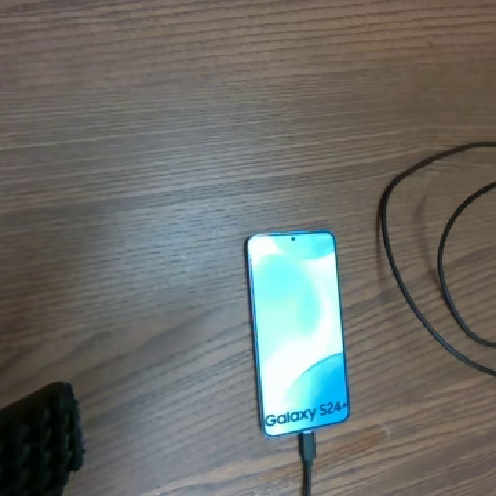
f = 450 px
### Estimate the straight-line distance from the gripper tips to the phone at x=292, y=256. Give it in centimetres.
26.5

